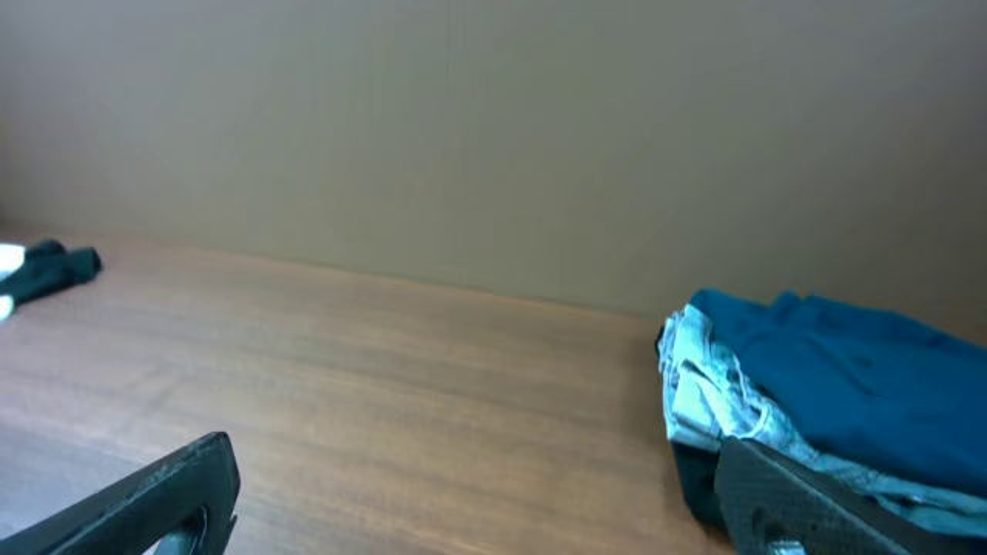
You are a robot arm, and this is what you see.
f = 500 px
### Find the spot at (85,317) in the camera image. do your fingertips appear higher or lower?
lower

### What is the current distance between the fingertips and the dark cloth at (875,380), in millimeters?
369

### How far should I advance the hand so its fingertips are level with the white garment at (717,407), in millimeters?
218

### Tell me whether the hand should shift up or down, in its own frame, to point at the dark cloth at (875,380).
down

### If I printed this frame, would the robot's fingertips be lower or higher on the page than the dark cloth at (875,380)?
lower

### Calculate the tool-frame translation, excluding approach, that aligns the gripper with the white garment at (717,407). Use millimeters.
164 right, then 165 down

